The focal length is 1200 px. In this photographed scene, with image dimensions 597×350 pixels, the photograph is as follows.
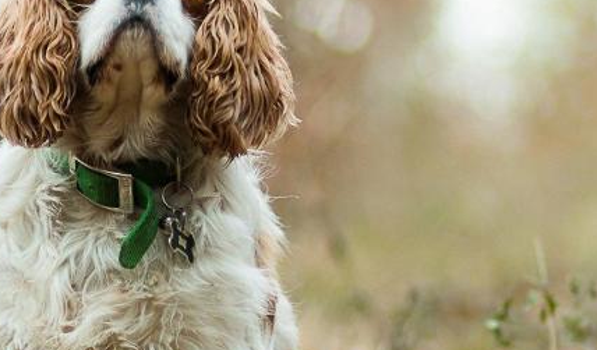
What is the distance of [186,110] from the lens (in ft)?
11.2

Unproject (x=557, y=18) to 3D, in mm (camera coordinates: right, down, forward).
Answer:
(2983, -1800, 13885)

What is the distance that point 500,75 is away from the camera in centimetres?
1354

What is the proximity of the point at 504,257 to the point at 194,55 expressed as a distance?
19.5 feet

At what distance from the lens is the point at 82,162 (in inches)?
129

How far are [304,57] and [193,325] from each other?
509 centimetres

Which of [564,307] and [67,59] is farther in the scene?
[564,307]

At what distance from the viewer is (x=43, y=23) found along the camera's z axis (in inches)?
134

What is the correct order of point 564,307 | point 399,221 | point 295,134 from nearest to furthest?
point 564,307 < point 295,134 < point 399,221

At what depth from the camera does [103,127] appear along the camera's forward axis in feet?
11.0

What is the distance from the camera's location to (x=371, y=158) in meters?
11.6

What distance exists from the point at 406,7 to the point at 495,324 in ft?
30.0

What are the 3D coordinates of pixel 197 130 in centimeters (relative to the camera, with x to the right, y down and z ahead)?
(-28, -12, 335)

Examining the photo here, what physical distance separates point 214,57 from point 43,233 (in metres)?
0.71

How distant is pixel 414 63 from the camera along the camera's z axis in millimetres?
12607

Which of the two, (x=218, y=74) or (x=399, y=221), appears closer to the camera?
(x=218, y=74)

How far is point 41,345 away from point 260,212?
74cm

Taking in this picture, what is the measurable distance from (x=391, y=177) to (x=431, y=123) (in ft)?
2.88

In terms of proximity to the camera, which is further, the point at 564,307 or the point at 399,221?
the point at 399,221

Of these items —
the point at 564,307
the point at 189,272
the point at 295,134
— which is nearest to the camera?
the point at 189,272

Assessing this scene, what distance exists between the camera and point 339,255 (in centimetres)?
520

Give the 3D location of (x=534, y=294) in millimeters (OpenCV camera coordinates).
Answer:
(890, 452, 4502)

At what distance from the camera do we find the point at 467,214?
1167 cm
